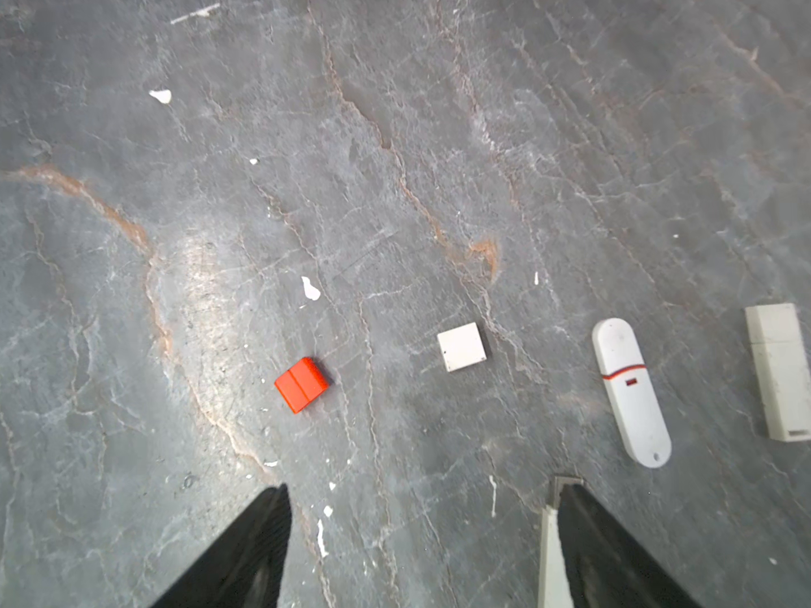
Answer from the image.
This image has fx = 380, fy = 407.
### From the camera's view, compared with the white cap at <462, 347>, is the red-striped drive right or left?
Right.

### If the robot picked up the red cap at <301, 385>, which horizontal direction would it need to carry it to reach the white cap at <462, 347>?
Right.

### Robot gripper fingers open to 0.9 cm: is the red-striped drive narrow enough to fit between them? True or false?
False.

